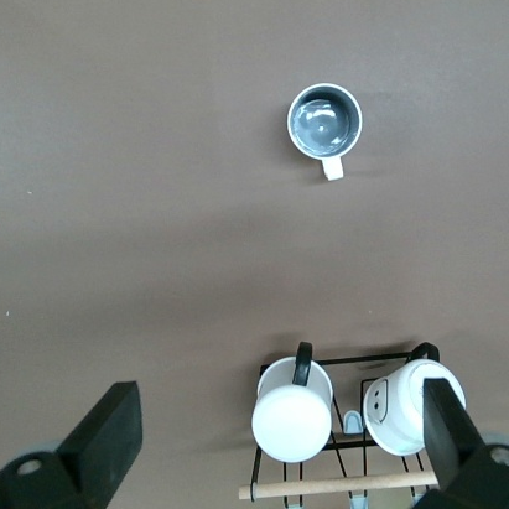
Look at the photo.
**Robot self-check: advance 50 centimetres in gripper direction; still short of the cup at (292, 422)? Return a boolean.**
false

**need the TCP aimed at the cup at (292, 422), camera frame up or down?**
Should be down.

